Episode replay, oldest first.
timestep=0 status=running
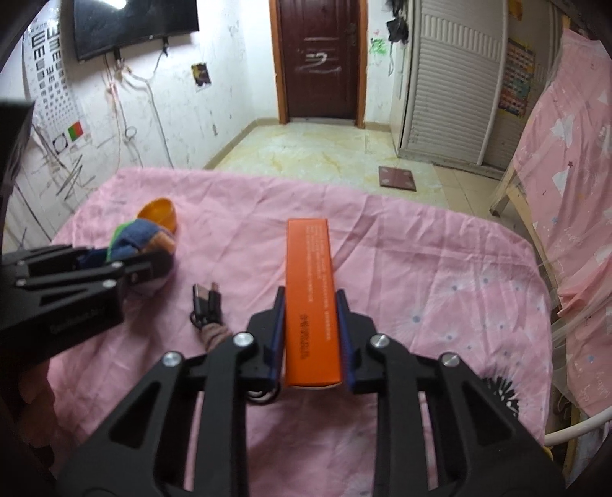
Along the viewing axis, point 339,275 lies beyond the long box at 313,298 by 1.5 in.
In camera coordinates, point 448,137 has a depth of 59.2 in.
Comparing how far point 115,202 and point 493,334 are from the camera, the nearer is point 493,334.
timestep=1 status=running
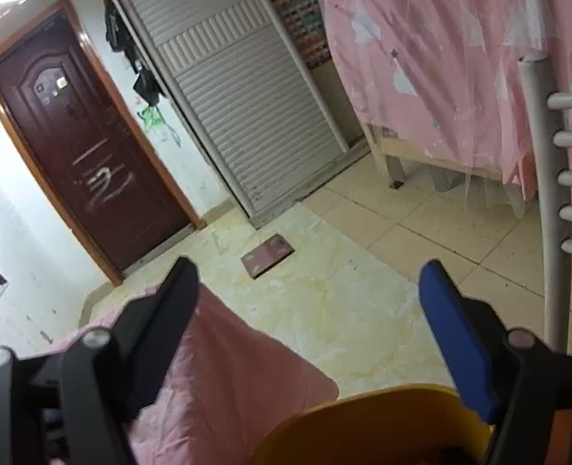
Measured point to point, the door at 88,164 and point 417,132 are 89.6 in apart.
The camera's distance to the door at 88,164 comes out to 95.3 in.
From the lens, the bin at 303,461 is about 12.7 in away.
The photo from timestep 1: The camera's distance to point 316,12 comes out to 77.5 in.
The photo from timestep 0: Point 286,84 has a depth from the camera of 79.6 in.
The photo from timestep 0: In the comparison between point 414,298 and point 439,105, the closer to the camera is point 414,298.
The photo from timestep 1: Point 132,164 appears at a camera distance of 100.0 in.
